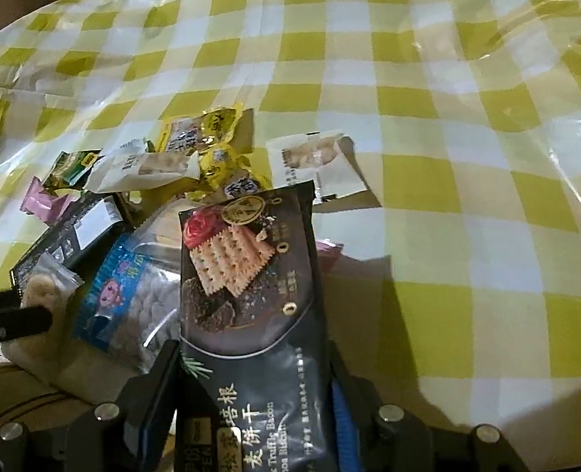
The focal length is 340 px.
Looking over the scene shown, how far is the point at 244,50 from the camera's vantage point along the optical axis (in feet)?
1.263

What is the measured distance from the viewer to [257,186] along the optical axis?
239 mm

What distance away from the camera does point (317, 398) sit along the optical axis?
8.8cm

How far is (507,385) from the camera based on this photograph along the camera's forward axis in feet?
0.472

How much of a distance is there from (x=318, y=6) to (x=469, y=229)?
0.356 metres

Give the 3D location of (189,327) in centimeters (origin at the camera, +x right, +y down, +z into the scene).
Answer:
(-3.3, 3.0, 10.6)

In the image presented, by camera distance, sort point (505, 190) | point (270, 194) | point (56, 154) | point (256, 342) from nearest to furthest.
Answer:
point (256, 342), point (270, 194), point (505, 190), point (56, 154)

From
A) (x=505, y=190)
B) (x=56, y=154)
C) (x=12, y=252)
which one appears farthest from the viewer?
(x=56, y=154)

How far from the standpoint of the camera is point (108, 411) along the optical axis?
6.8cm

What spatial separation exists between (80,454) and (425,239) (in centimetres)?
20.6

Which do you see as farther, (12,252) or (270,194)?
(12,252)

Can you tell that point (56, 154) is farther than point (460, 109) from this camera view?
Yes

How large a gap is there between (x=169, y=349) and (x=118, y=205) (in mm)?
148

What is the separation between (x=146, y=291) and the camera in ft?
0.593

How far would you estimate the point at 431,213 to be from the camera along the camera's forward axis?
8.50 inches

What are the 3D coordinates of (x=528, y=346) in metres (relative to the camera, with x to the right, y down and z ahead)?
(0.141, 0.059, 0.154)

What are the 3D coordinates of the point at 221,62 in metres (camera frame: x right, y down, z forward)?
(-0.081, -0.223, 0.383)

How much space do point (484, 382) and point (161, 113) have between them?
37.3 centimetres

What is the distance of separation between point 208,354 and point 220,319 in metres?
0.012

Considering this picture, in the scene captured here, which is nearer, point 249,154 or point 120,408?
point 120,408

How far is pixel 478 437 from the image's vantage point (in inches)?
2.54

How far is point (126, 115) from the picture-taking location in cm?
34.9

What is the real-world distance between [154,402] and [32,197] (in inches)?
11.98
